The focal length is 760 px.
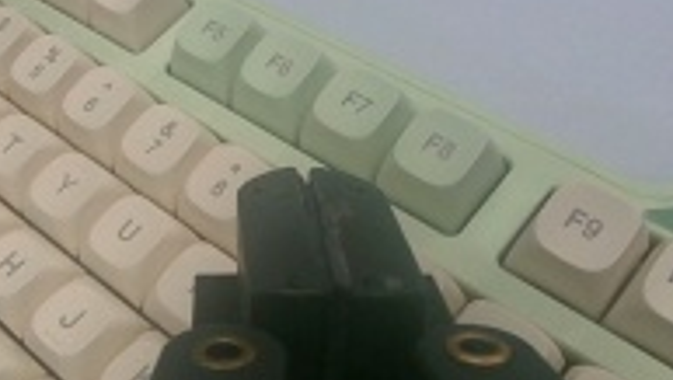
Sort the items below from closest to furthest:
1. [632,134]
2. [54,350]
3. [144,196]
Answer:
[54,350] → [144,196] → [632,134]

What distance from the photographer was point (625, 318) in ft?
0.403

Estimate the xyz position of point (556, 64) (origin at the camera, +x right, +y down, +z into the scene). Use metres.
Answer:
(0.055, -0.032, 0.204)

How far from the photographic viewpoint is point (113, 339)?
127 millimetres

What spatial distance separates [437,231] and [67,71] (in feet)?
0.282

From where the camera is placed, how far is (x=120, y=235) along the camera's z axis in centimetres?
13.8

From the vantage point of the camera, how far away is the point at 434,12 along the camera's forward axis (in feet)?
0.716

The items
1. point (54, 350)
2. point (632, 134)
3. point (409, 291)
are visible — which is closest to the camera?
point (409, 291)

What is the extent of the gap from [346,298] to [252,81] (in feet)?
0.283

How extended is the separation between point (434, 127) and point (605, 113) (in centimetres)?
7.1

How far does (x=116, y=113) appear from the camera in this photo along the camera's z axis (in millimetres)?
152

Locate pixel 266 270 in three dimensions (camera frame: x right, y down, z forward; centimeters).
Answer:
(-0.7, 0.8, 7.9)

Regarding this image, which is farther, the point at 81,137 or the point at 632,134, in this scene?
the point at 632,134

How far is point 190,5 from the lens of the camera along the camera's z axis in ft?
0.590

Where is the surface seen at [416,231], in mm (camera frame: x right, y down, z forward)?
(14, 8, 139)

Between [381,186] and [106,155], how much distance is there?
0.057 metres

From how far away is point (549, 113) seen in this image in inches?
7.64

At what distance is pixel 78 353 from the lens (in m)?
0.125

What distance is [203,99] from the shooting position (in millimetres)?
162

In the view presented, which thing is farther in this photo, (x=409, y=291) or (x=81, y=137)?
(x=81, y=137)

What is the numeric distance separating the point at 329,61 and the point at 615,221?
63 mm

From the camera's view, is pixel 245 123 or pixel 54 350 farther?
pixel 245 123

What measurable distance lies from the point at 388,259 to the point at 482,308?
49 millimetres
